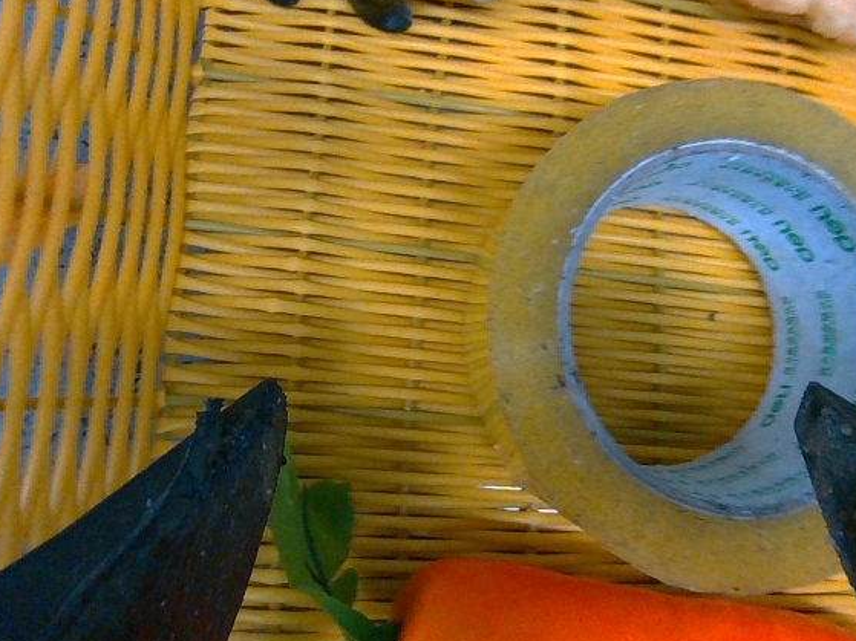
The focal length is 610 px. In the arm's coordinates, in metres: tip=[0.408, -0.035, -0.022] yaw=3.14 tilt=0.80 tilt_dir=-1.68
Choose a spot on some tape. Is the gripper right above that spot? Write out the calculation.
Tape: pixel (838, 233)
Going straight down, the gripper lands at: (518, 412)
Error right in the picture ~ 0.079 m
Error up in the picture ~ 0.044 m
Picture right, in the arm's axes = (cos(yaw), sin(yaw)) = (cos(3.14), sin(3.14)) = (-1.000, 0.002)
Picture up, in the arm's axes = (-sin(yaw), cos(yaw)) = (-0.002, -1.000)
Move = error right * picture right + error up * picture up = 0.079 * (-1.000, 0.002) + 0.044 * (-0.002, -1.000) = (-0.079, -0.044) m
Target = tip + move = (0.408, -0.035) + (-0.079, -0.044) = (0.329, -0.079) m
Length of the move = sqrt((-0.079)**2 + (-0.044)**2) = 0.090 m
Lined up (within 0.02 m)? 0.090 >= 0.02, so no
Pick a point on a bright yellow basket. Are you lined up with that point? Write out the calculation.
Bright yellow basket: pixel (245, 190)
Going straight down, the gripper lands at: (518, 412)
Error right in the picture ~ -0.067 m
Error up in the picture ~ 0.061 m
Picture right, in the arm's axes = (cos(yaw), sin(yaw)) = (cos(3.14), sin(3.14)) = (-1.000, 0.002)
Picture up, in the arm's axes = (-sin(yaw), cos(yaw)) = (-0.002, -1.000)
Move = error right * picture right + error up * picture up = -0.067 * (-1.000, 0.002) + 0.061 * (-0.002, -1.000) = (0.067, -0.061) m
Target = tip + move = (0.408, -0.035) + (0.067, -0.061) = (0.475, -0.096) m
Length of the move = sqrt(0.067**2 + (-0.061)**2) = 0.091 m
Lined up (within 0.02 m)? 0.091 >= 0.02, so no
